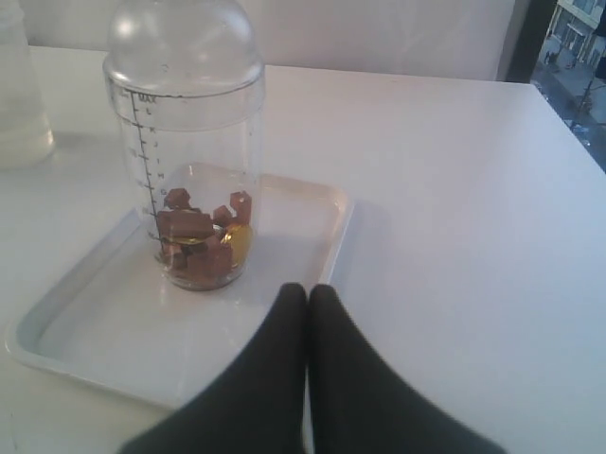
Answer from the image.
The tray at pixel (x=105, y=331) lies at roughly 29.7 cm from the camera.
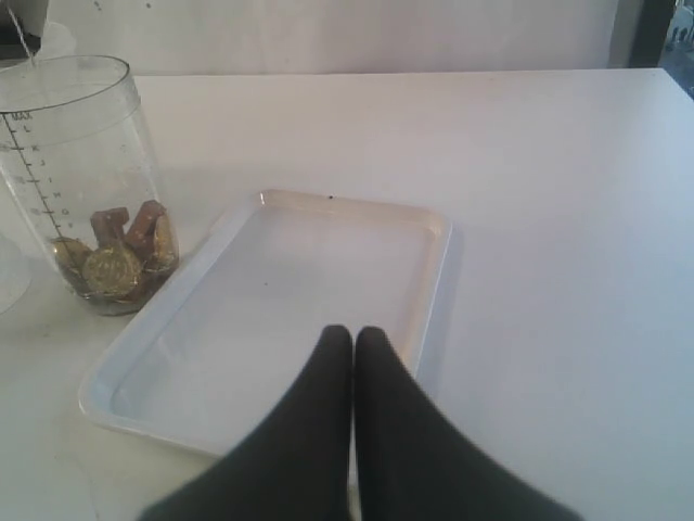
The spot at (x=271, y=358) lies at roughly 30.3 cm from the camera.
